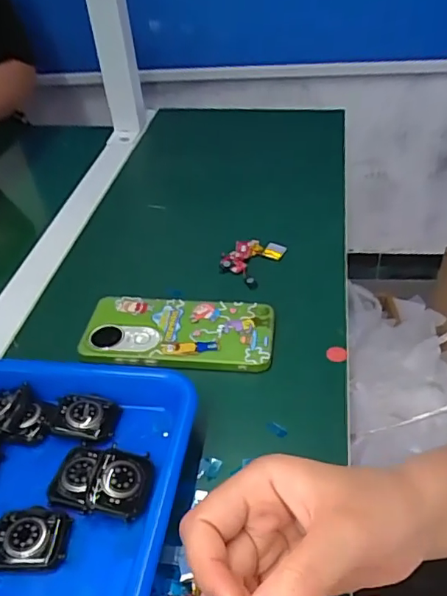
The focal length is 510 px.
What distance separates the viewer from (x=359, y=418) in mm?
791

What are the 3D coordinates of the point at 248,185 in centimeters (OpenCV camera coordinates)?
(3.0, -12.6, 62.5)

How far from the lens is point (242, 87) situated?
1.044 metres

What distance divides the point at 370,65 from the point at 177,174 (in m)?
0.515

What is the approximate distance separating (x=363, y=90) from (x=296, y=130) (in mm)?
393

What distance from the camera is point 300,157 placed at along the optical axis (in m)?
0.656

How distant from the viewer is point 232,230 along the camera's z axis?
575mm

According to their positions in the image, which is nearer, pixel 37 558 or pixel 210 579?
pixel 210 579

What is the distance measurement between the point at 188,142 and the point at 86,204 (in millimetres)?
150

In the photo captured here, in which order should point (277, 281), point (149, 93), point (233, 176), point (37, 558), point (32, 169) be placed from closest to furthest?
point (37, 558)
point (277, 281)
point (233, 176)
point (149, 93)
point (32, 169)

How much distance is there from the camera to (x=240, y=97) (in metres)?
1.068

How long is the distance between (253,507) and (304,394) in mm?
202

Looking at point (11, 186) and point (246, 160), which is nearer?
point (246, 160)

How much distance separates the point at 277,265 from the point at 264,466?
31.5 cm

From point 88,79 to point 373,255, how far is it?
2.480 ft

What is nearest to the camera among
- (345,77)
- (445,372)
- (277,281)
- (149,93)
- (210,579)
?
(210,579)

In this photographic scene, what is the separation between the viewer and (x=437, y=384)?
2.597ft

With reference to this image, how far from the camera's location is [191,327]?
43.4cm

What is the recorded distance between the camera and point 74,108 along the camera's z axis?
1220mm

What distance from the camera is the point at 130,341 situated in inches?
16.71

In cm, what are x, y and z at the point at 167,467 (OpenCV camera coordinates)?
(-3.6, 10.9, 31.1)

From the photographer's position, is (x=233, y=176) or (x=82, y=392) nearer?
(x=82, y=392)

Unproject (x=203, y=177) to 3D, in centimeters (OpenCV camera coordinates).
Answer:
(-2.2, -13.5, 62.8)
